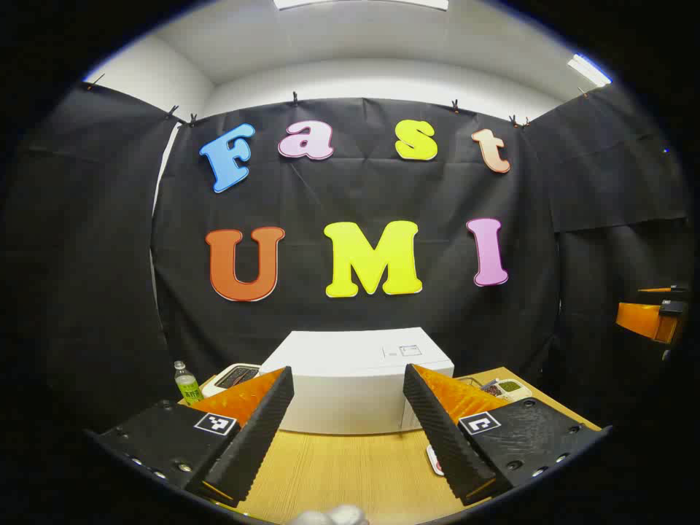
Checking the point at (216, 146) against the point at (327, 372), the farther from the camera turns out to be the point at (216, 146).
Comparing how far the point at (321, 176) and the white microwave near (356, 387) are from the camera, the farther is the point at (321, 176).
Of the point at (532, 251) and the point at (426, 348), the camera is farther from the point at (532, 251).
